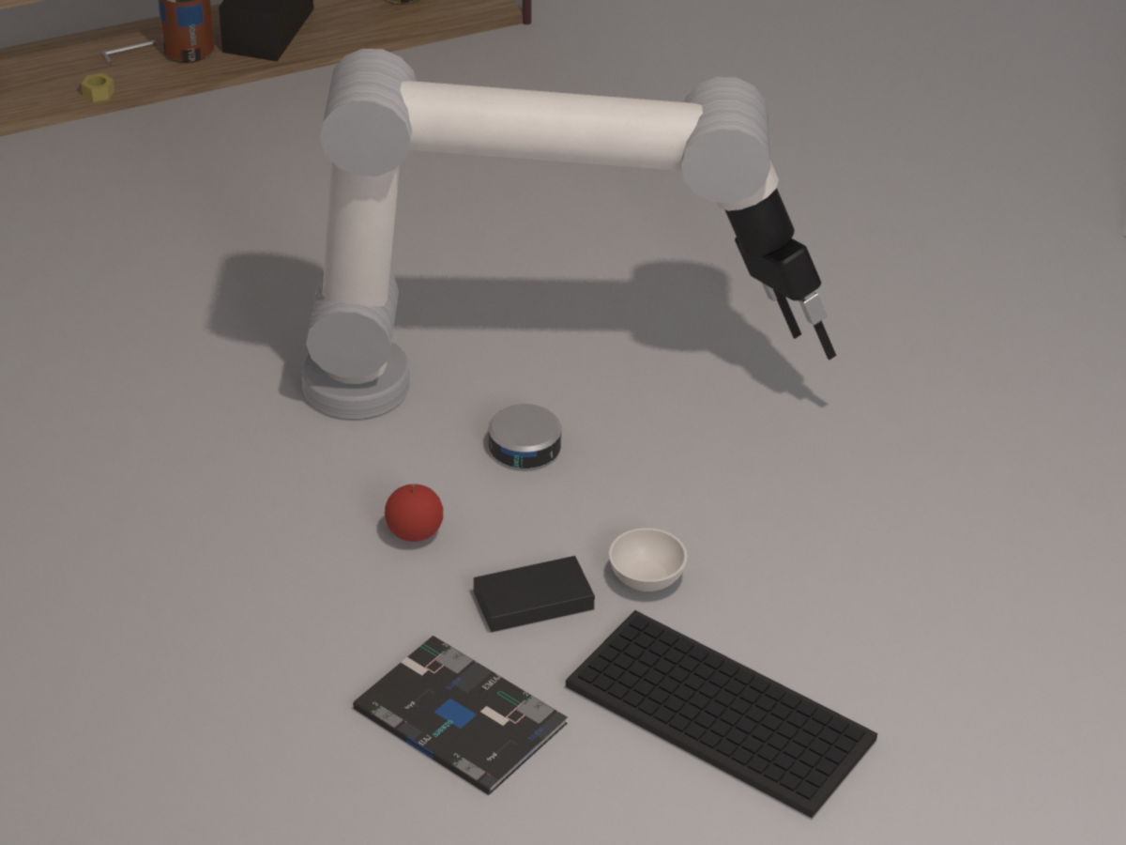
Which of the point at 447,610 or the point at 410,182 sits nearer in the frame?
the point at 447,610

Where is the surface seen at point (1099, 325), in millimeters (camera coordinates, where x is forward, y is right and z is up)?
(3011, 673, 122)

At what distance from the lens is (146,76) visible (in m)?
3.380

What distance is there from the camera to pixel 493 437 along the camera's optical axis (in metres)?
2.774

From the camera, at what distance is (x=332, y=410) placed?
9.302 ft

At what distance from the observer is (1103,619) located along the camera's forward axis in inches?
102.85

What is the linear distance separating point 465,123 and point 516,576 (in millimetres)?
496

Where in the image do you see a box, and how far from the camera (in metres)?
[533, 593], 2.592 metres

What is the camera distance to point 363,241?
2704mm

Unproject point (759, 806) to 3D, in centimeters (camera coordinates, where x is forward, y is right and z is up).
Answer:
(239.9, 19.7, -38.4)

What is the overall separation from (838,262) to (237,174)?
813 mm

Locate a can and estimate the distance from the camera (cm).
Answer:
(524, 436), 277.2 cm

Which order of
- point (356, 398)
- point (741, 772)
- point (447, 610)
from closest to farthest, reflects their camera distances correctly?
1. point (741, 772)
2. point (447, 610)
3. point (356, 398)

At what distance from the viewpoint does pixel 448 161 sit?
10.696 ft

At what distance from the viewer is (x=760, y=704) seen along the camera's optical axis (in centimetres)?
248.2

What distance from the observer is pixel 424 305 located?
118.66 inches

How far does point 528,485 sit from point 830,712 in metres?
0.479

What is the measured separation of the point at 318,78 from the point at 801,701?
1.345m

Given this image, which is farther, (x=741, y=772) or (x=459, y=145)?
(x=459, y=145)
